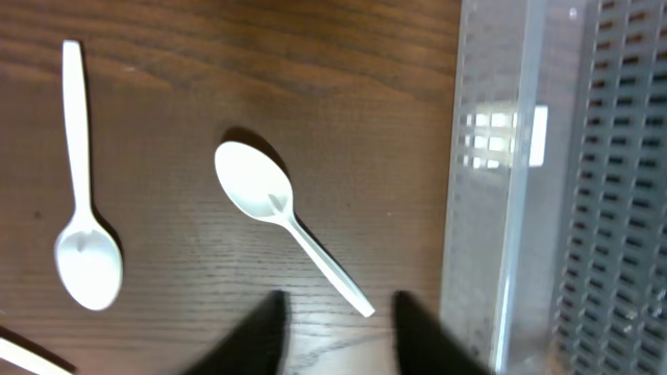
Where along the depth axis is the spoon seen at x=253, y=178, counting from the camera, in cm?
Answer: 22.3 cm
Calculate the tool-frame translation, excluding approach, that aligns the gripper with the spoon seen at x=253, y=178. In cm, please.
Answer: left: 5.4 cm, down: 2.0 cm
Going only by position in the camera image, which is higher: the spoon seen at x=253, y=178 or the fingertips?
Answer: the spoon seen at x=253, y=178
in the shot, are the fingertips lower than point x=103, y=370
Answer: no
